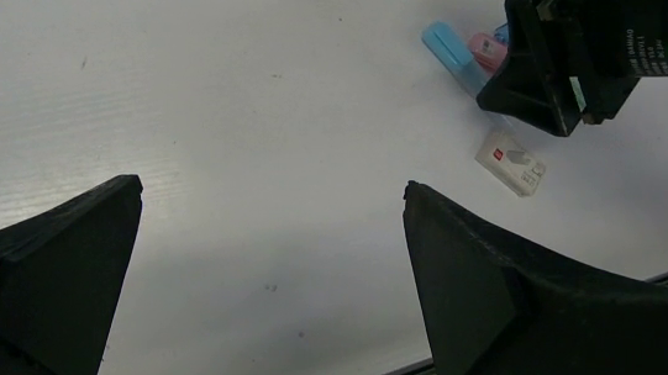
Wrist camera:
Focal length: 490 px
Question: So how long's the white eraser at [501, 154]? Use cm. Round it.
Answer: Looks like 6 centimetres.

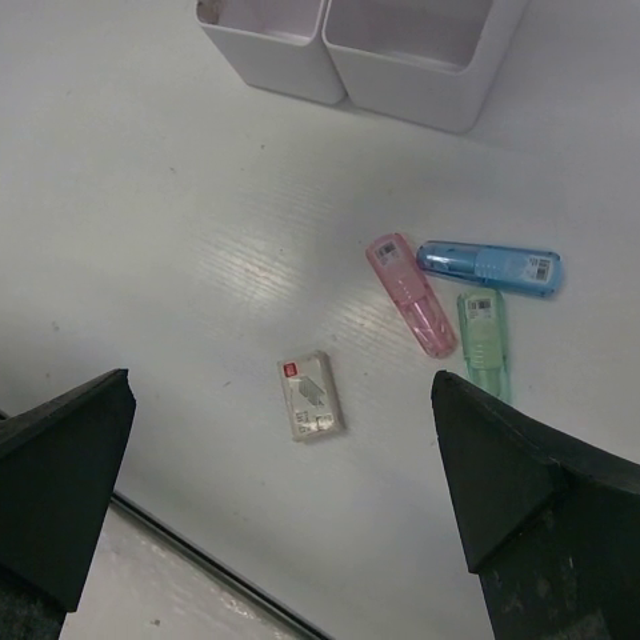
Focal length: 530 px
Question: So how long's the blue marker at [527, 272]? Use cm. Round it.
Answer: Looks like 8 centimetres.

